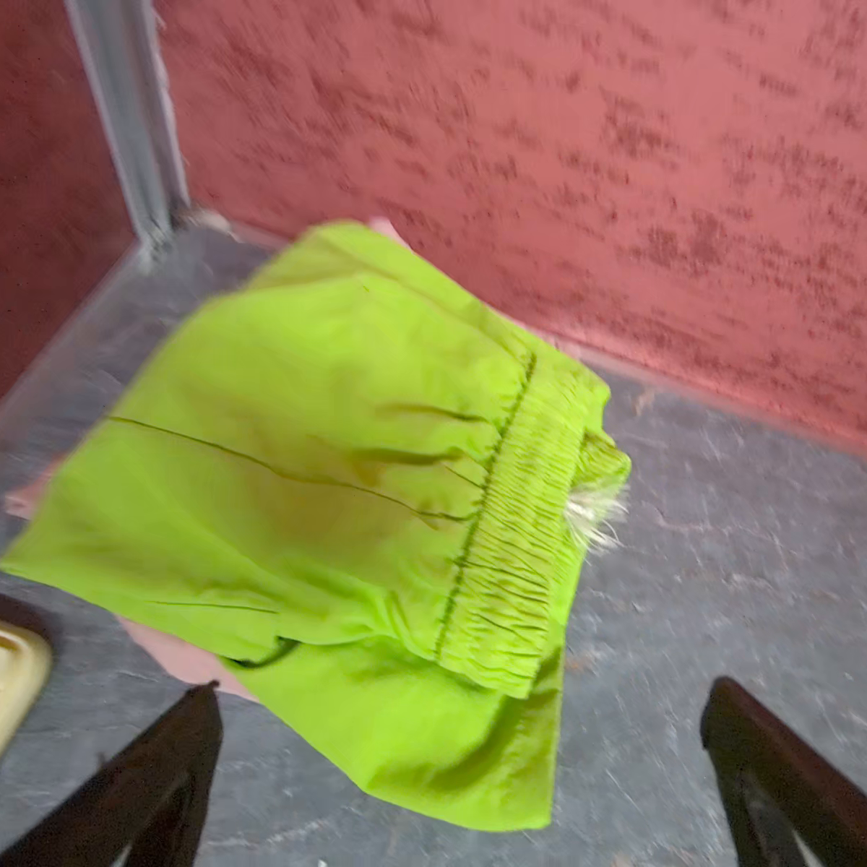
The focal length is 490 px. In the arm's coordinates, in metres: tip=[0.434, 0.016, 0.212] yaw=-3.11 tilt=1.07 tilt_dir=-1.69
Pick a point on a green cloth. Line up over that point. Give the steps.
Green cloth: at (311, 498)
Going straight down, the gripper lands at: (358, 748)
Offset right in the image ≈ -0.039 m
Offset up in the image ≈ 0.100 m
Image right, in the arm's axes = (cos(yaw), sin(yaw)) = (cos(-3.11), sin(-3.11)) = (-1.000, -0.032)
Image up, in the arm's axes = (-sin(yaw), cos(yaw)) = (0.032, -1.000)
Move = offset right * image right + offset up * image up = -0.039 * (-1.000, -0.032) + 0.100 * (0.032, -1.000) = (0.042, -0.099) m
Target = tip + move = (0.434, 0.016) + (0.042, -0.099) = (0.476, -0.083) m
Distance to move = sqrt(0.042^2 + (-0.099)^2) = 0.108 m
Already lined up (within 0.02 m)? 0.108 >= 0.02, so no
